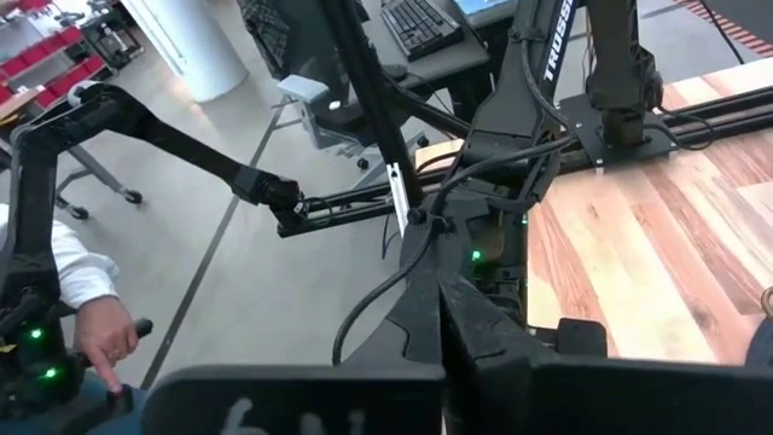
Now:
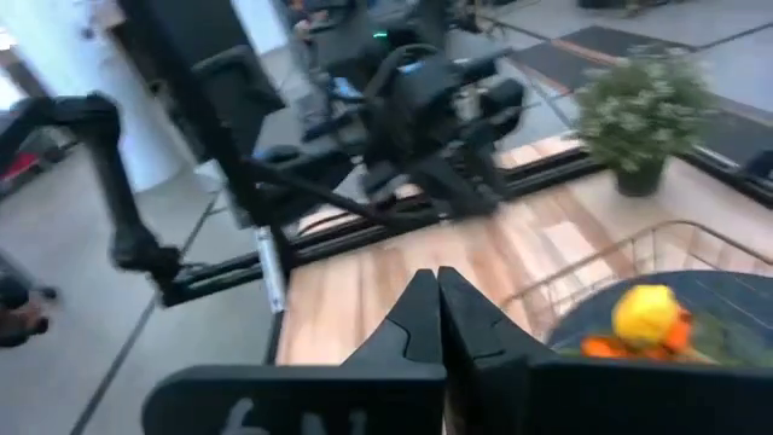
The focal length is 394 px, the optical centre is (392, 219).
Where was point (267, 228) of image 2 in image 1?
[396, 166]
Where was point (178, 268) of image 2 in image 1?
[295, 203]
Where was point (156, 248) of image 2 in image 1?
[275, 178]
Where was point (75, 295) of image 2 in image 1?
[157, 201]
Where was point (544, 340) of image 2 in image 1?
[756, 327]
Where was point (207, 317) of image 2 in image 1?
hidden
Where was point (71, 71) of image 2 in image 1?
out of view
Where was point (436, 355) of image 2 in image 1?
on the gripper
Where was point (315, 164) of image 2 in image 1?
[424, 87]
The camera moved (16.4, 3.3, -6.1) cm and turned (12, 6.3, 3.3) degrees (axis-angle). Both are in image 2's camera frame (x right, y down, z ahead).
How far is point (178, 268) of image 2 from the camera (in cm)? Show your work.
Same point in image 1: (295, 203)
Lens distortion: small
Corrected for the turn = (295, 203) rotated by (-12, -6.3, -3.3) degrees = (247, 294)
Shift in x = 247 − 178 = 69 px
Pixels from centre = 247 − 392 = -145 px
Depth = (focal length × move right − pixels from centre × move ahead) ÷ shift = (394 × 16.4 − (-145) × (-6.1)) ÷ 69 = (6461.6 − 884.5) ÷ 69 = 5577.1 ÷ 69 = 80.8 cm
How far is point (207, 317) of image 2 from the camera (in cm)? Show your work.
Same point in image 1: hidden, so can't triangulate
Estimated depth ≈ 207.4 cm
